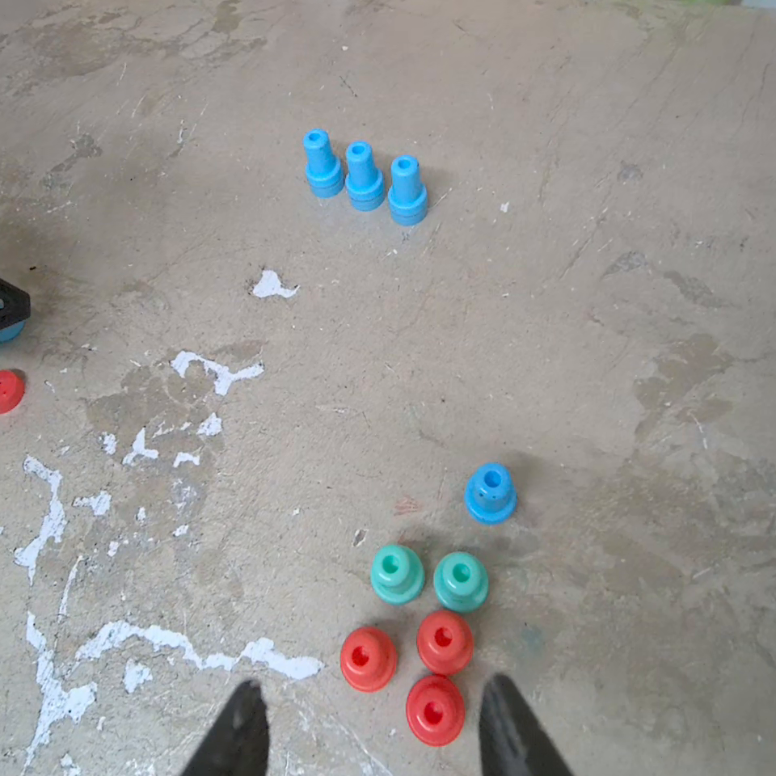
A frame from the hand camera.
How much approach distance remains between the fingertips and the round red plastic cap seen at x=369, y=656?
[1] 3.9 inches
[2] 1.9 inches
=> 1
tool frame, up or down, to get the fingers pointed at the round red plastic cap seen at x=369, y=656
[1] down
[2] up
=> 1
